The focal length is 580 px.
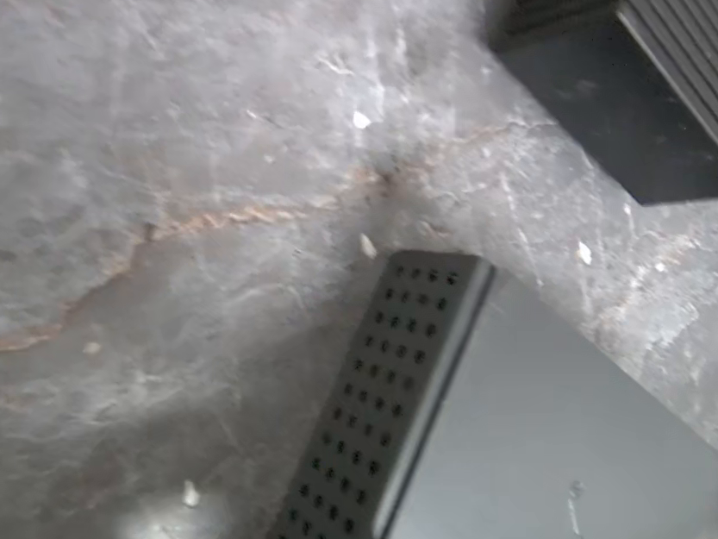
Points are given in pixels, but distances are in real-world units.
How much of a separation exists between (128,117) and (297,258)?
0.132ft

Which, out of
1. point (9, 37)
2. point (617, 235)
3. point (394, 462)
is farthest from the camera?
point (617, 235)

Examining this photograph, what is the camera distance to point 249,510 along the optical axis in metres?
0.112

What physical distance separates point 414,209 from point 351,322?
2.8 centimetres

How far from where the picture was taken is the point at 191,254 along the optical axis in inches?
3.98

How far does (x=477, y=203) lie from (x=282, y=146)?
54mm

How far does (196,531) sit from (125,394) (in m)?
0.029

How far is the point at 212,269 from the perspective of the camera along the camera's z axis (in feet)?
0.340

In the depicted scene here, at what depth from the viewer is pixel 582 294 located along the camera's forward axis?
0.168 meters

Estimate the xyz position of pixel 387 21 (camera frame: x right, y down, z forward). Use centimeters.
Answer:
(0.5, -4.8, 12.3)

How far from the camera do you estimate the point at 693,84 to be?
0.433 feet

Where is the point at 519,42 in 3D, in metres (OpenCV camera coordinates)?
(0.034, -0.046, 0.132)

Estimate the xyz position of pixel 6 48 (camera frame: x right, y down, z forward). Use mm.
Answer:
(-54, -32, 81)

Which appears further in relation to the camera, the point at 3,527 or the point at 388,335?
the point at 388,335

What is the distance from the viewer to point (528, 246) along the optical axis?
15.4 cm

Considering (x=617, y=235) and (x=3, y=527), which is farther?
(x=617, y=235)

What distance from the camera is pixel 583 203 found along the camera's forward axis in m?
0.166

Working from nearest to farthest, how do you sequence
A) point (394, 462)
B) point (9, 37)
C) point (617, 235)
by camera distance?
point (9, 37), point (394, 462), point (617, 235)

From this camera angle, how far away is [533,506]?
12.0 cm

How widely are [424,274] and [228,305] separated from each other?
0.039 meters

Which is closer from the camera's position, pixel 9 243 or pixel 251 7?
pixel 9 243

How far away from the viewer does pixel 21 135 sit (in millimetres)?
83
